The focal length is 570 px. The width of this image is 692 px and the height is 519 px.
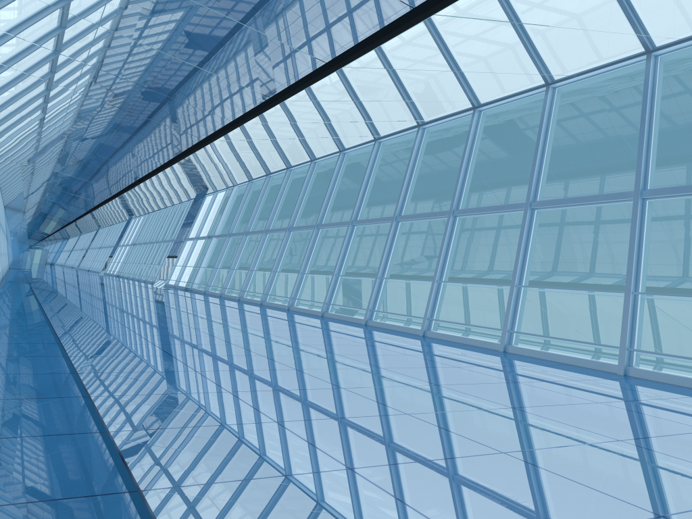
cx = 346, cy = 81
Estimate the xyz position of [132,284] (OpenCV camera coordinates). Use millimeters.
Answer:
(-9716, 9251, 25992)

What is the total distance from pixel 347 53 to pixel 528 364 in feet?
15.0

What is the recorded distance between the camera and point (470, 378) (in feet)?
19.2

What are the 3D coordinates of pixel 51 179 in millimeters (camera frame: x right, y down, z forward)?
(-12366, 4117, 23985)

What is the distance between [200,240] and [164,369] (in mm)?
20504

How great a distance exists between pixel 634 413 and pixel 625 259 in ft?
184

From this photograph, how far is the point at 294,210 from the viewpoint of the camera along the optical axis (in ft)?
59.3

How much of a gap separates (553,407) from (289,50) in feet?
15.8

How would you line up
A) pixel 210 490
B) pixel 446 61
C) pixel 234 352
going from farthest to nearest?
pixel 446 61 → pixel 234 352 → pixel 210 490

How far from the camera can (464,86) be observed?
983 cm

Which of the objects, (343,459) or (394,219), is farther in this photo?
(394,219)

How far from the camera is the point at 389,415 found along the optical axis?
4.00 m

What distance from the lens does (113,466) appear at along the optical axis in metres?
2.65

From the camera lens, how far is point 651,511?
253cm

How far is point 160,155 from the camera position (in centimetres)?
1499

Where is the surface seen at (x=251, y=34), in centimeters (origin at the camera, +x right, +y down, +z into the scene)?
(-120, -59, 731)

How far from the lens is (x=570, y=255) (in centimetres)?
5159

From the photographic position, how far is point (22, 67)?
1088 cm

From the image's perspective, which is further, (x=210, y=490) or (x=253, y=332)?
(x=253, y=332)

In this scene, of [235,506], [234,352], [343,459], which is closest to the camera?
[235,506]

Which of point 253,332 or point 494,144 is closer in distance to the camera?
point 253,332

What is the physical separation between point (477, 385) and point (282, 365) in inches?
76.6

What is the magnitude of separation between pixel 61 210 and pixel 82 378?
35.2 m
